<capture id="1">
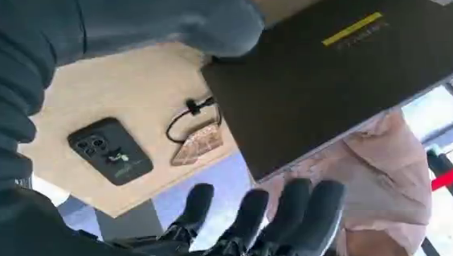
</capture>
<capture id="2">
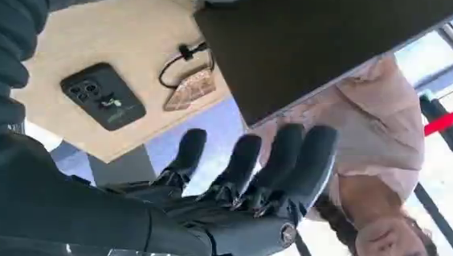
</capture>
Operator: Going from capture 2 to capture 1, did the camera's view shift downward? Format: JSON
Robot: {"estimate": "no"}
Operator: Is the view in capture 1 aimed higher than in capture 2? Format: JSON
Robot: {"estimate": "yes"}
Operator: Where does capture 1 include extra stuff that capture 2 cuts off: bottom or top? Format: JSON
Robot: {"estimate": "top"}
